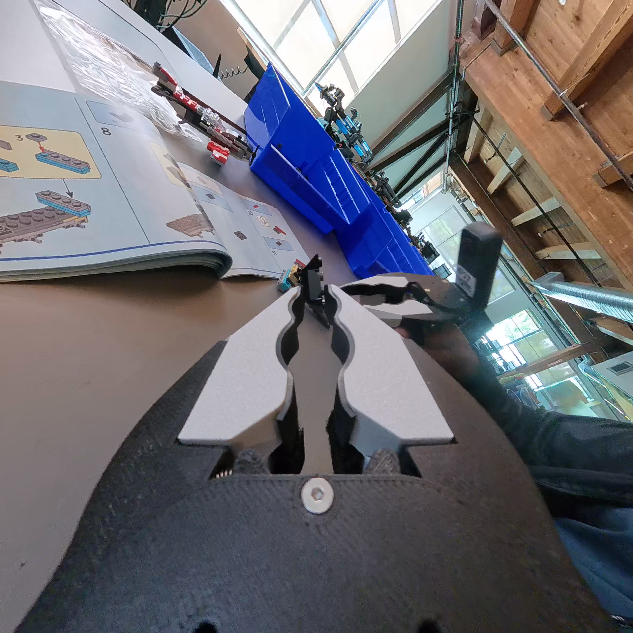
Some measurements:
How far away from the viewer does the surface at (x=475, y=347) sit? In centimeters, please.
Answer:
It's roughly 42 centimeters from the lens.
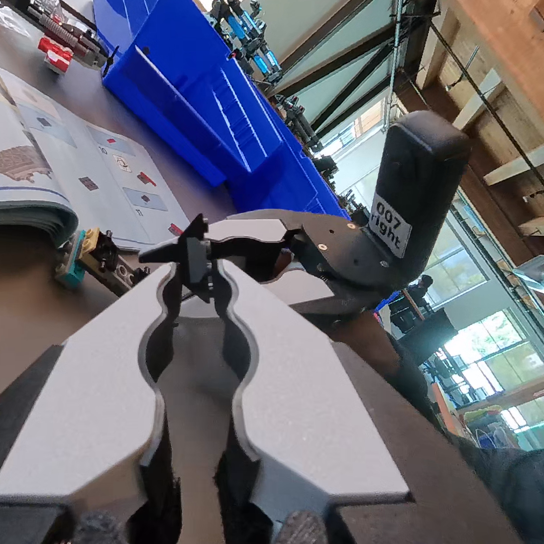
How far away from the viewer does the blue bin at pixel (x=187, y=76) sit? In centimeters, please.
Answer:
It's roughly 68 centimeters from the lens.
